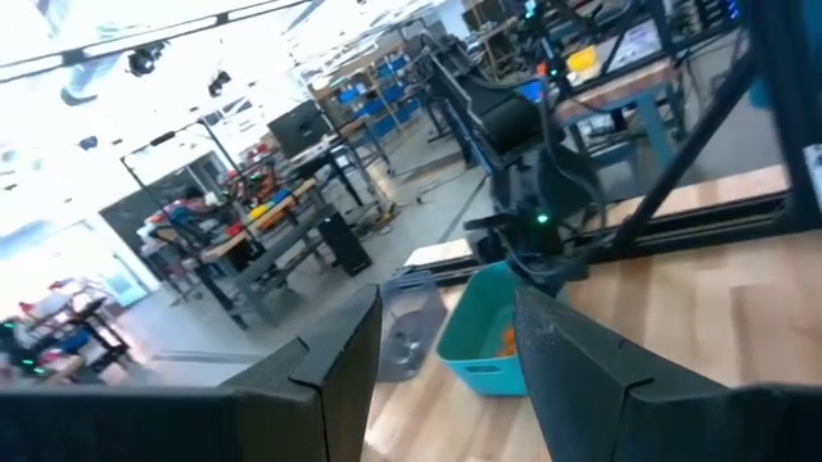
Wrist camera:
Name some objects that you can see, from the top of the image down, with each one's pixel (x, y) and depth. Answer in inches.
- blue storage bin: [391, 94]; 214.7 in
- blue storage bin: [384, 125]; 226.8 in
- black computer monitor: [302, 127]; 176.9 in
- black computer tower: [348, 250]; 146.5 in
- clear plastic container: [415, 311]; 32.5 in
- teal plastic bin: [470, 344]; 23.9 in

